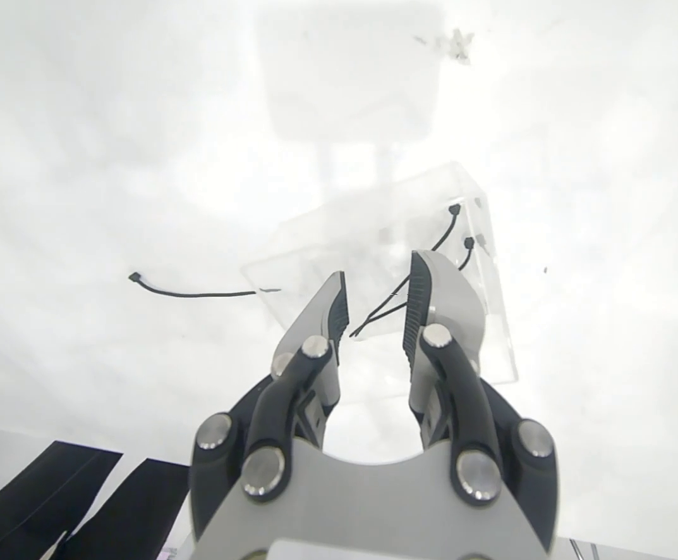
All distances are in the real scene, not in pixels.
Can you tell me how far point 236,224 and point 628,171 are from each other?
0.592 ft

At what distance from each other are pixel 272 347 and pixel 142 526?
85.1 cm

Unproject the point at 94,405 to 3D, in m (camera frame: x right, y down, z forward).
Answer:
(-0.227, 0.117, 0.301)

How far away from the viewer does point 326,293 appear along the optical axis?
0.110 metres

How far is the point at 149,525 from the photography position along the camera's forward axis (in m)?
0.750

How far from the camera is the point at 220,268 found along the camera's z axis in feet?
0.575

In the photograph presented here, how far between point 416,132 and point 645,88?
3.18 inches

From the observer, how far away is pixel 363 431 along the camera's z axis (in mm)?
252

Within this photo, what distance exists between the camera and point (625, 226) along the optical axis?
11.1 centimetres

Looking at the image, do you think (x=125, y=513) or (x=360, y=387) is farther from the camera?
(x=125, y=513)

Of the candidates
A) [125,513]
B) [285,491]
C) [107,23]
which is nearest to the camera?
[285,491]

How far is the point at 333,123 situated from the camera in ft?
0.383

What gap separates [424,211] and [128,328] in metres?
0.222

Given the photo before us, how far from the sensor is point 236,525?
0.055 metres

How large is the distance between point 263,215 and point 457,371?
0.119 metres

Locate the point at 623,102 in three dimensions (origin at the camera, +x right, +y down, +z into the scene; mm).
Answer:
(104, -65, 89)

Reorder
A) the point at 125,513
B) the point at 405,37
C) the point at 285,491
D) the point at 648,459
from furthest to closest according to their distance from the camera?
the point at 125,513 > the point at 648,459 > the point at 405,37 > the point at 285,491

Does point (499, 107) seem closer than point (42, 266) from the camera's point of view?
Yes

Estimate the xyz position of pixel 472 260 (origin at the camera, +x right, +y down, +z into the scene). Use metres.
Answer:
(0.070, -0.010, 0.137)

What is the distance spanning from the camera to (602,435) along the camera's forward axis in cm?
19.2

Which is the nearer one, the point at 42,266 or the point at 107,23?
the point at 107,23

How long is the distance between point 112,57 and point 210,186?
56mm

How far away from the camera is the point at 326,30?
0.328 feet
